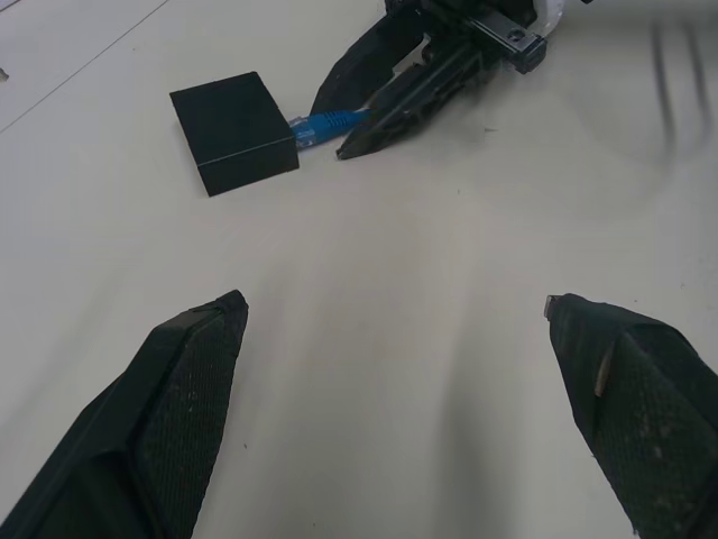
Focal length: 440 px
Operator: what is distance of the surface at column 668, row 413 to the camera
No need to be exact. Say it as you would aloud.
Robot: Six centimetres
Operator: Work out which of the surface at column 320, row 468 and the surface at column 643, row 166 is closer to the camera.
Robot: The surface at column 320, row 468
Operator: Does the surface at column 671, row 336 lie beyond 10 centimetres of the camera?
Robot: No
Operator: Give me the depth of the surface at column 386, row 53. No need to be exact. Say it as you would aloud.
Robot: Twenty-two centimetres
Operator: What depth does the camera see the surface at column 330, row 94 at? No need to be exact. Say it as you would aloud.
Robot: Twenty-two centimetres
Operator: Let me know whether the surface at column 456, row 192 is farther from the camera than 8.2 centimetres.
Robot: Yes
